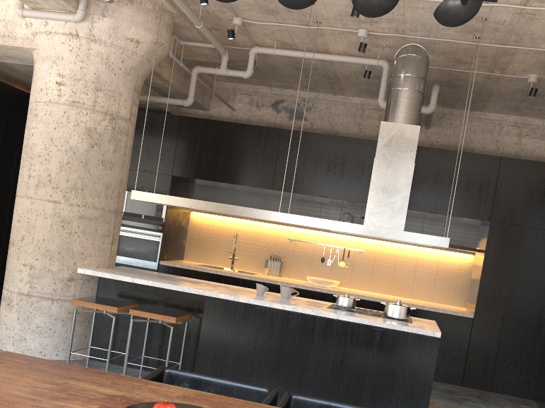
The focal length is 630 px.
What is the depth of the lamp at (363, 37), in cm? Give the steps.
Edge pixels: (363, 28), (361, 52)
Physical size ≈ 25.0 cm
Size in pixels = √((363 − 361)² + (52 − 28)²) = 24 px
Depth = focal length × physical size ÷ size in pixels = 630 × 25.0 ÷ 24 = 656.2 cm
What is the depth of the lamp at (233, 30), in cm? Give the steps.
Edge pixels: (239, 16), (229, 40)
Physical size ≈ 27.4 cm
Size in pixels = √((239 − 229)² + (40 − 16)²) = 26 px
Depth = focal length × physical size ÷ size in pixels = 630 × 27.4 ÷ 26 = 663.9 cm
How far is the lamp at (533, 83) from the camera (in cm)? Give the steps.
Edge pixels: (532, 74), (532, 96)
Physical size ≈ 25.4 cm
Size in pixels = 96 − 74 = 22 px
Depth = focal length × physical size ÷ size in pixels = 630 × 25.4 ÷ 22 = 727.4 cm
